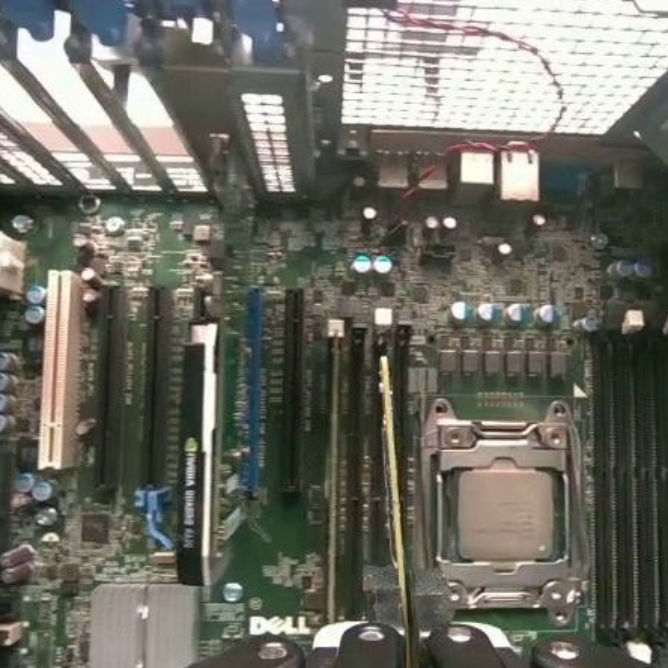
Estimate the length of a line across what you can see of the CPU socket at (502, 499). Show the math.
True span ≈ 8.4 cm
Opposite edges: (500, 608), (505, 422)
Span in the image = √((505 - 500)² + (608 - 422)²) = 186 px
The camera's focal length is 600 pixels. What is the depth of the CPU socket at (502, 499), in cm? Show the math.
Distance from the camera = focal length × true span / span in the image = 600 × 8.4 / 186 = 27.1 cm
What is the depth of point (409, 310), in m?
0.279
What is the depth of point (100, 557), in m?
0.263
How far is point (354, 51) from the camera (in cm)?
19.3
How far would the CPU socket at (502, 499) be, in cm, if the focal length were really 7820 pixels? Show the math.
Distance from the camera = focal length × true span / span in the image = 7820 × 8.4 / 186 = 353.2 cm
